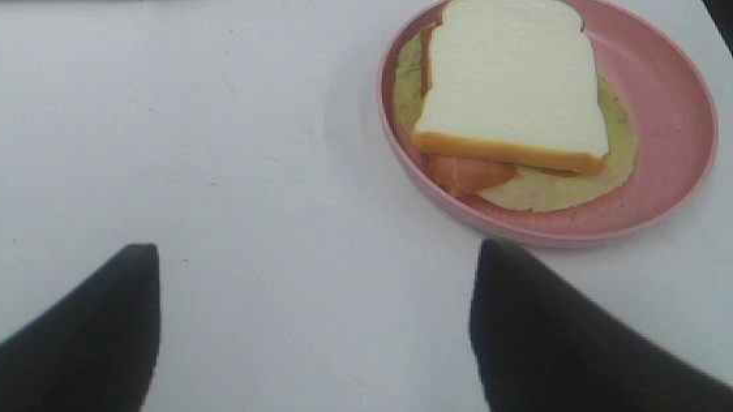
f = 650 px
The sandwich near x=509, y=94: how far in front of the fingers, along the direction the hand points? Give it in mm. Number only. 266
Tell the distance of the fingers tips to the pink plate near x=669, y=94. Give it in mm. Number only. 395
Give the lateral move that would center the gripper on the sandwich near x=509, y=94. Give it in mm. right by 121
